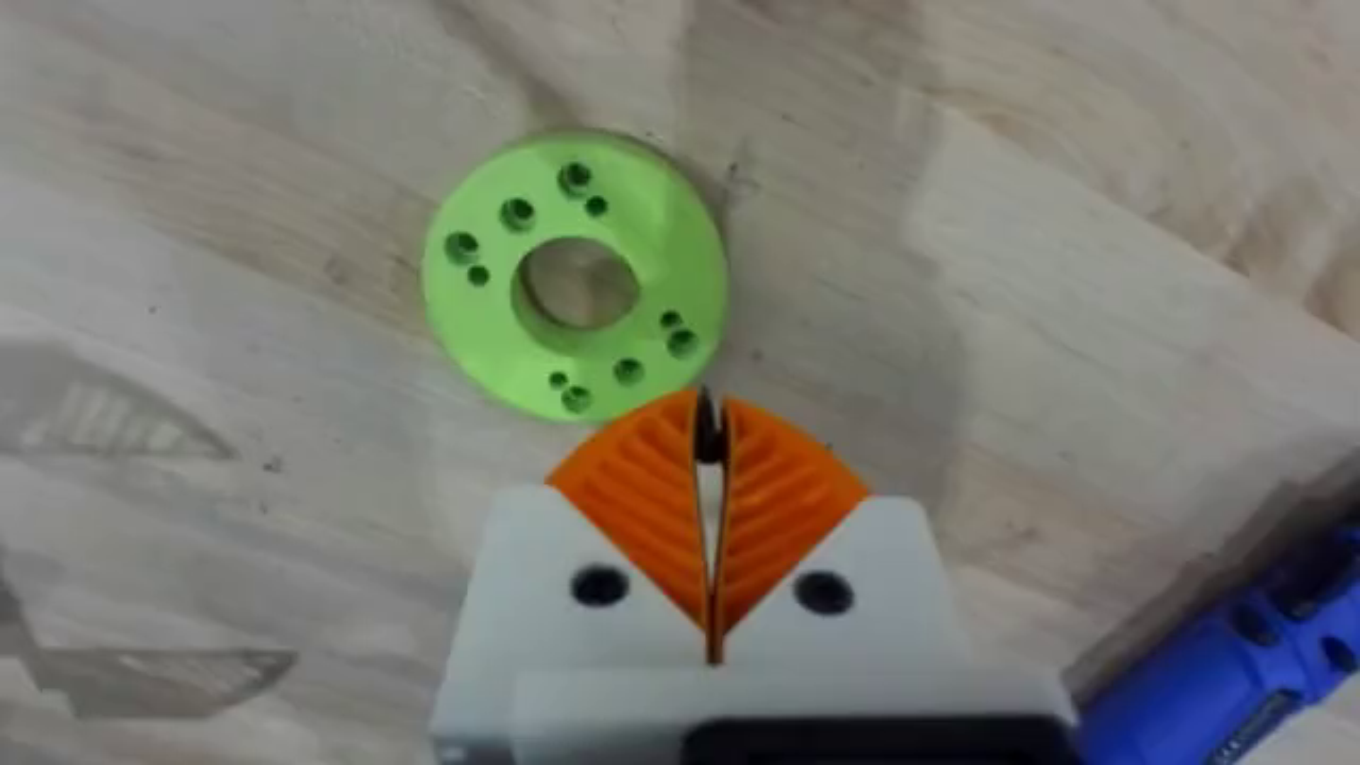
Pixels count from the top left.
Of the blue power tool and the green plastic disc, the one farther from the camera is the blue power tool.
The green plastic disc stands 2 cm high.
